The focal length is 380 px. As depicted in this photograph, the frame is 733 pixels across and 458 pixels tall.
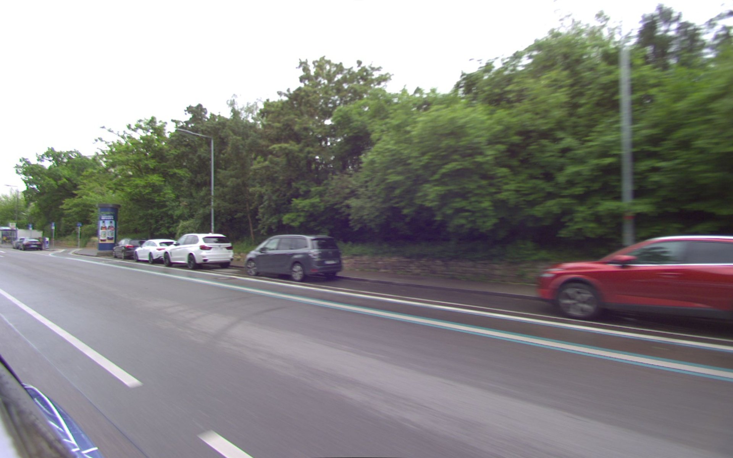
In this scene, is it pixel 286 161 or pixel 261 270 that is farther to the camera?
pixel 286 161

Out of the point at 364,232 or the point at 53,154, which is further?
the point at 53,154

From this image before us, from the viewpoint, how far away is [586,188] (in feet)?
34.8

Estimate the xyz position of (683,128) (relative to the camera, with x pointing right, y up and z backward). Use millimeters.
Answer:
(7396, 2205, -8738)

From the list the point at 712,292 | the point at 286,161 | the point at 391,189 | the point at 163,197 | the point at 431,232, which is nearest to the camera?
the point at 712,292

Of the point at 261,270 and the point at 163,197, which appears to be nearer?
the point at 261,270

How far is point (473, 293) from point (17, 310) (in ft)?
34.2

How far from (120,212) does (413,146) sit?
35541mm

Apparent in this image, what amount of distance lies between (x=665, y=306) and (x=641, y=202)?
3812 millimetres

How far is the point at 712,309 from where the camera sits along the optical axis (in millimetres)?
6107

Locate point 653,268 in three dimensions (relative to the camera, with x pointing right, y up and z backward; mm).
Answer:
(5109, -689, -6660)

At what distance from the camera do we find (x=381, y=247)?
17327 mm

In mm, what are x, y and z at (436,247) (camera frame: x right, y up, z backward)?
(2957, -756, -14780)

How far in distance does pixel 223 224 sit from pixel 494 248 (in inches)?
860

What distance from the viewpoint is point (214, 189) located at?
27316 mm

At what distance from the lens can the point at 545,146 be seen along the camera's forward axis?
11.6 meters

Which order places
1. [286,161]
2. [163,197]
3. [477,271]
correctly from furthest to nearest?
[163,197]
[286,161]
[477,271]

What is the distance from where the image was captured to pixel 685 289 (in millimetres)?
6322

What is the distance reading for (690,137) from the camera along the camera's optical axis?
9373mm

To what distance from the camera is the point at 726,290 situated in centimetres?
597

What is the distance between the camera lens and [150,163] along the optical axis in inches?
1281

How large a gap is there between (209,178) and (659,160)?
25311 millimetres

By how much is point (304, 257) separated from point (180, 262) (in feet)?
31.2
